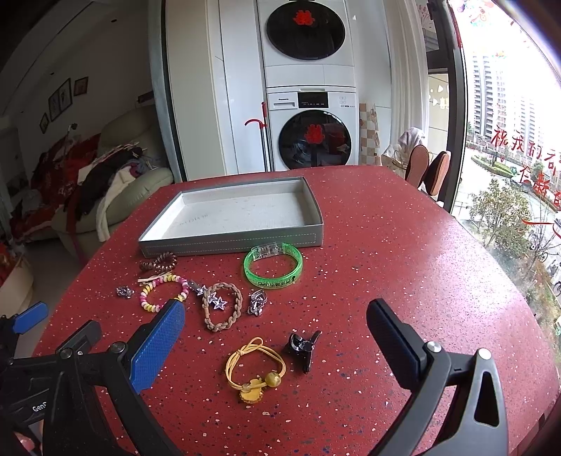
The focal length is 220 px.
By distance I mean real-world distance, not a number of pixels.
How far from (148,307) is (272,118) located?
135.5 cm

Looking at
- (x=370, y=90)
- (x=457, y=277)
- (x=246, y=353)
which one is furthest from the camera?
(x=370, y=90)

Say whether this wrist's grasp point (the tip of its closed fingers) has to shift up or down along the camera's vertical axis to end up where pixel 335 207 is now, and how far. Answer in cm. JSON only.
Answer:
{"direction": "up", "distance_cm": 9.9}

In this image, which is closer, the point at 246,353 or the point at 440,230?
the point at 246,353

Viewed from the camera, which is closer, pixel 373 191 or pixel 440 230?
pixel 440 230

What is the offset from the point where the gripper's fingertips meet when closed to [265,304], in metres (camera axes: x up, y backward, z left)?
(-0.035, -0.101, 0.011)

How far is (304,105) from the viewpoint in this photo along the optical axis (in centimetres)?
118.7

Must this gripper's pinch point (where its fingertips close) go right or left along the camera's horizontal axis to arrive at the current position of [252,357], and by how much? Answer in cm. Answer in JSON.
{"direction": "left", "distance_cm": 2.2}

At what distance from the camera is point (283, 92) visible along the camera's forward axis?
3.758ft

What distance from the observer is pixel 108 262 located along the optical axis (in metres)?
0.33

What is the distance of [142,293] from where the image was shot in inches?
9.55

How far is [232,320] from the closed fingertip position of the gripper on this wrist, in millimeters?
102

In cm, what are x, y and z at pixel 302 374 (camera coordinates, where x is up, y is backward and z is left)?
(-11.7, -15.9, -2.4)

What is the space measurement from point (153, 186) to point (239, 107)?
30.50 inches

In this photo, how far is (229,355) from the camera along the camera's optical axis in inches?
7.10

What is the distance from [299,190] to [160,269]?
1.086 ft

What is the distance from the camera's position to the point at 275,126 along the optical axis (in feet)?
4.20

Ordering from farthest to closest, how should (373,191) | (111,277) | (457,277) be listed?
1. (373,191)
2. (111,277)
3. (457,277)

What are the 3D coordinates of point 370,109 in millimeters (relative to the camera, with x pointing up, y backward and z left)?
(916, -1211, -676)

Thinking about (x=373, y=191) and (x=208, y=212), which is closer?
(x=208, y=212)

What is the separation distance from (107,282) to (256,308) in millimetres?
269

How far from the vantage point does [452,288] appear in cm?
20.4

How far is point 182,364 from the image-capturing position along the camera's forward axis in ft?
0.56

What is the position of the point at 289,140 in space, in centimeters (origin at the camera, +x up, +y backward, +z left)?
(66.2, -133.1, -9.7)

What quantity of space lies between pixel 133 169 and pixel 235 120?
755 mm

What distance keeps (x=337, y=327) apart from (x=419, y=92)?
4.462 feet

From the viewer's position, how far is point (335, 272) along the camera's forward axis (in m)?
0.26
